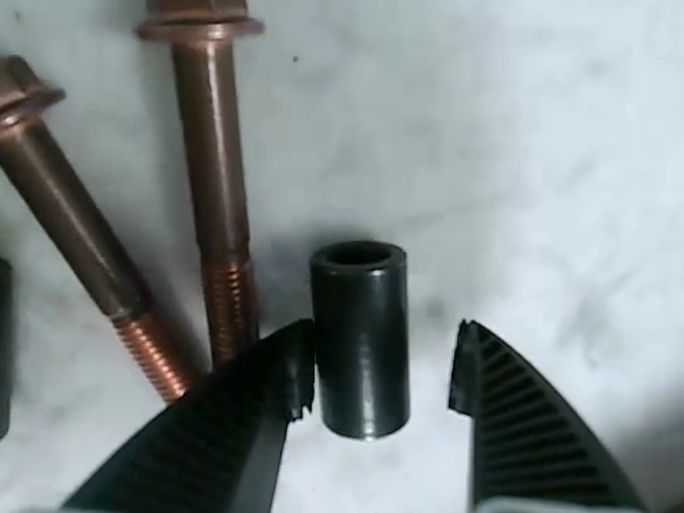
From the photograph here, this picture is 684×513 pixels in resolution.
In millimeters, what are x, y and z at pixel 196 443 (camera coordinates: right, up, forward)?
(-22, -28, 94)

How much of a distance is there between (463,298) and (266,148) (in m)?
0.047

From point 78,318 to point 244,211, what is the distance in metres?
0.038

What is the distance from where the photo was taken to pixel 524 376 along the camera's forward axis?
0.354 feet

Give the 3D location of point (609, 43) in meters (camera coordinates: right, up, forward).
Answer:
(0.047, 0.037, 0.110)

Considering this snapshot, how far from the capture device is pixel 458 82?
110mm

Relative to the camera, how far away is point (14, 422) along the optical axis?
0.122 m

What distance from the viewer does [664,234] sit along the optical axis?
0.120 metres

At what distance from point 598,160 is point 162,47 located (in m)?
0.081

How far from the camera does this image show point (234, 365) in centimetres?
10.8

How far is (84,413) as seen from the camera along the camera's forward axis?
0.122 m

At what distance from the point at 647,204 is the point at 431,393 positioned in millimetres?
55

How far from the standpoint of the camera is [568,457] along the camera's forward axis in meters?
0.091

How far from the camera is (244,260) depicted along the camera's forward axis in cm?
11.3

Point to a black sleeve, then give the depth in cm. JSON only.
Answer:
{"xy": [363, 320], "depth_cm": 11.0}
